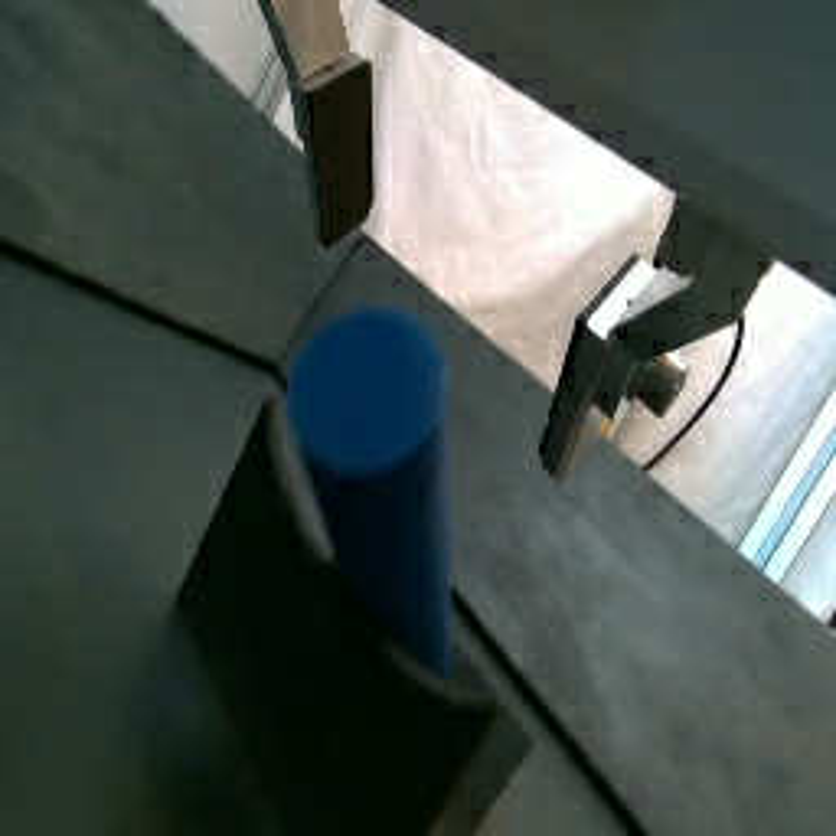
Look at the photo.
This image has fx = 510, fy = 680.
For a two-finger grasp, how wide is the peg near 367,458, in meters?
roughly 0.033 meters

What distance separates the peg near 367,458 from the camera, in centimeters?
roughly 11.8 centimeters

